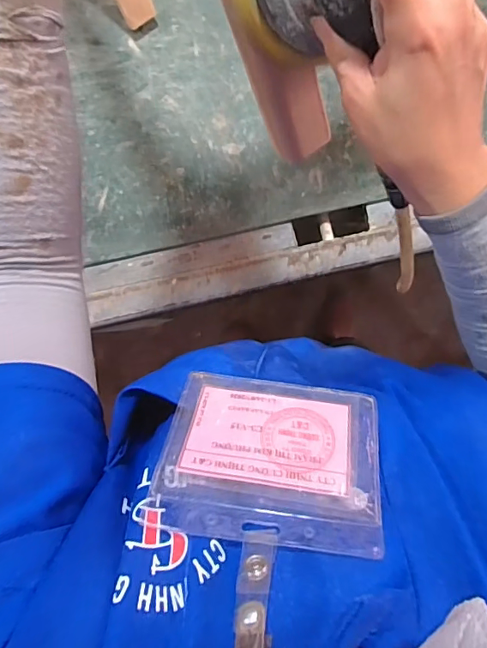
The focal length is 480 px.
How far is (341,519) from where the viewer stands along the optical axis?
0.679ft

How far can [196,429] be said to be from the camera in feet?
0.795

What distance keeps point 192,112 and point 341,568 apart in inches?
24.69

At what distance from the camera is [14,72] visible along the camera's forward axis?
0.233 metres

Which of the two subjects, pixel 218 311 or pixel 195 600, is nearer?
pixel 195 600

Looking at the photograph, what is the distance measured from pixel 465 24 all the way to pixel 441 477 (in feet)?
0.708

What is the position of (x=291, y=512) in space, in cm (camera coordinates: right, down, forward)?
(2.1, 8.1, 21.0)

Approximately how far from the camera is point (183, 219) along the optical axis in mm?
669

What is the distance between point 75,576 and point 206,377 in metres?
0.108

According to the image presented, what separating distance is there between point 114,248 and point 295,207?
0.262m

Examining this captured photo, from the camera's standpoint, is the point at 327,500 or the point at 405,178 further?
the point at 405,178

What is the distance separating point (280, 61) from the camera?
0.312 meters

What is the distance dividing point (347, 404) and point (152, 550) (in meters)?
0.115

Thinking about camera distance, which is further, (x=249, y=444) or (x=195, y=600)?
(x=249, y=444)

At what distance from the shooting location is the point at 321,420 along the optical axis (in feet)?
0.800

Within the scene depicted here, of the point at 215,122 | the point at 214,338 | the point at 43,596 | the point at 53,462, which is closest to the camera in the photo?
the point at 43,596

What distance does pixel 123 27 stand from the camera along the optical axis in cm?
67.1

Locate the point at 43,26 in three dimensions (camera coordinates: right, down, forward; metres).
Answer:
(-0.100, -0.149, 0.235)

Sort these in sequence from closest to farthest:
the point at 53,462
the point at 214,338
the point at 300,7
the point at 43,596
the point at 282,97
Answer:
1. the point at 43,596
2. the point at 53,462
3. the point at 300,7
4. the point at 282,97
5. the point at 214,338

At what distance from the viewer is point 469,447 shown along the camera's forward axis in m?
0.237

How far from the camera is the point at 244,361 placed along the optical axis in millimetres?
287

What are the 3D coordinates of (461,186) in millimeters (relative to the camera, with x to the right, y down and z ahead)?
(116, -73, 246)

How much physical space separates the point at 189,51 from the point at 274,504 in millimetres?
654
